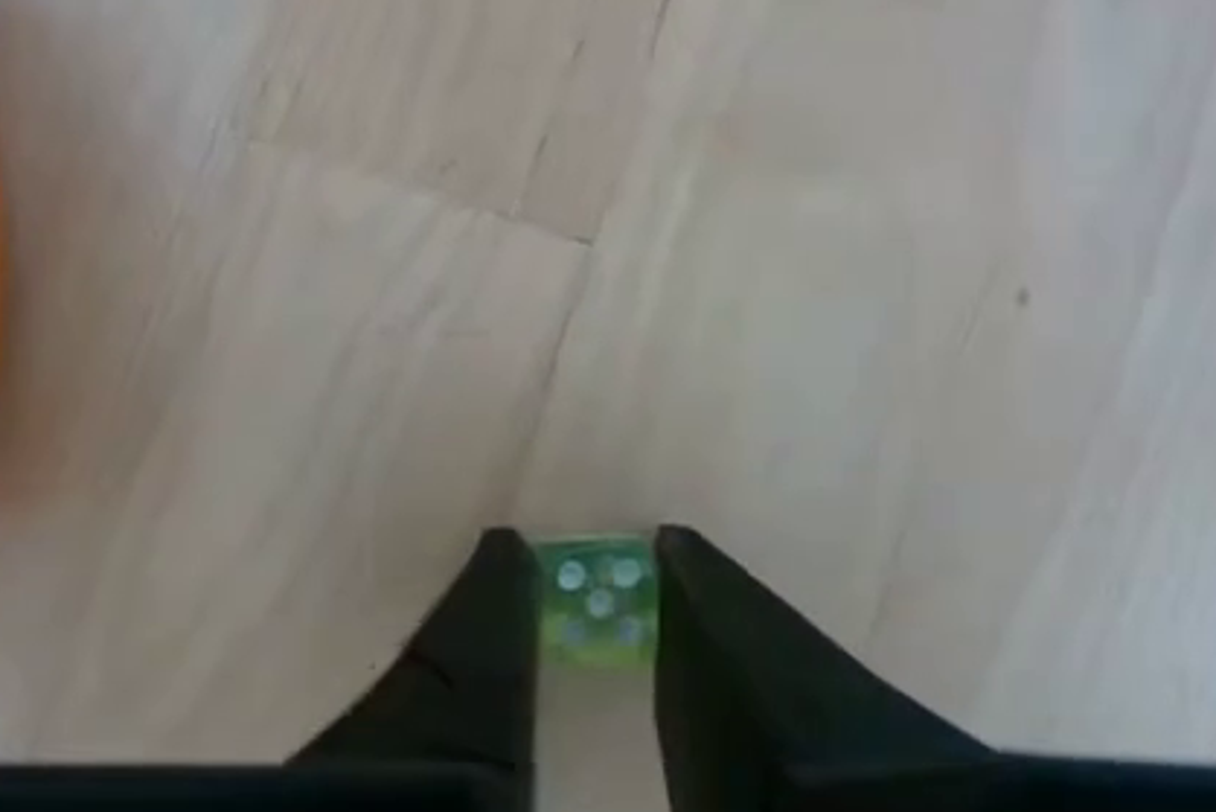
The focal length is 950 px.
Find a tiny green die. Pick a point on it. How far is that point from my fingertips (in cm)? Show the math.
Where the fingertips would meet: pixel (563, 577), depth ≈ 11.0 cm
Tiny green die: pixel (594, 566), depth ≈ 9.8 cm
Ahead = object depth − fingertip depth = 9.8 − 11.0 = -1.2 cm
Right of the fingertips ≈ 0.2 cm
Down from the fingertips ≈ -0.3 cm
Distance = √(ahead² + right² + down²) = √((-1.2)² + 0.2² + (-0.3)²) = 1.3 cm
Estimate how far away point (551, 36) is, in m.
0.100
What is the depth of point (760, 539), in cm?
10.2
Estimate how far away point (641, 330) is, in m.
0.101
